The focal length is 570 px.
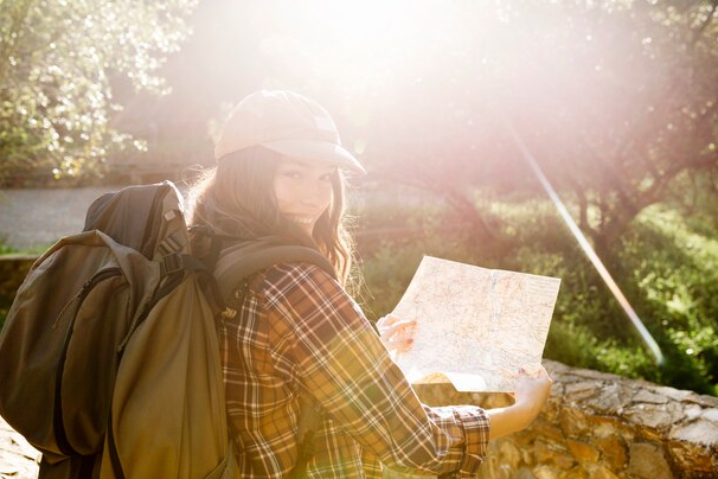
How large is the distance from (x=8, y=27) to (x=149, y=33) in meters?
2.44

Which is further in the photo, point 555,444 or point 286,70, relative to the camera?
point 286,70

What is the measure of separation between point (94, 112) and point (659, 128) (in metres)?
9.44

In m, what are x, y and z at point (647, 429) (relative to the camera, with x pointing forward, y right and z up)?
(3.08, 1.56, -1.03)

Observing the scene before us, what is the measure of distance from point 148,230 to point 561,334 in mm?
5747

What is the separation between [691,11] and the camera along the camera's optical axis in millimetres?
8950

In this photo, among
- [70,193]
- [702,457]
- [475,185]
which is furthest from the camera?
[70,193]

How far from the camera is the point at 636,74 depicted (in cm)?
884

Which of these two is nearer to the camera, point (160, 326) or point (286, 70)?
point (160, 326)

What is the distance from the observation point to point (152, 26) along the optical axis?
28.9 ft

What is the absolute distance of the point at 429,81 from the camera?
29.3 ft

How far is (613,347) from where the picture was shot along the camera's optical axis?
6.78 m

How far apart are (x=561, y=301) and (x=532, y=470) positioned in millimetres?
4801

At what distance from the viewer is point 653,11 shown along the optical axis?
888cm

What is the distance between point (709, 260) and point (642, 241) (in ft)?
4.36

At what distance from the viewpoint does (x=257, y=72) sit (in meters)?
21.6

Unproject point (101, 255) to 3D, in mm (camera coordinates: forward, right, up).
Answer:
(1351, -611, -38)

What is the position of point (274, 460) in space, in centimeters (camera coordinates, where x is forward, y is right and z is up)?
(139, -21, -54)

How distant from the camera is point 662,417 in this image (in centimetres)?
311

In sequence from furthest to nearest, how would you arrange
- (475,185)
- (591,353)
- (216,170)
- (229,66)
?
(229,66)
(475,185)
(591,353)
(216,170)

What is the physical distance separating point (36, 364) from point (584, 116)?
9.66m

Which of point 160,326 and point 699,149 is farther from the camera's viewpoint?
point 699,149

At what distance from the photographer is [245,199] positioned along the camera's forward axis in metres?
1.49
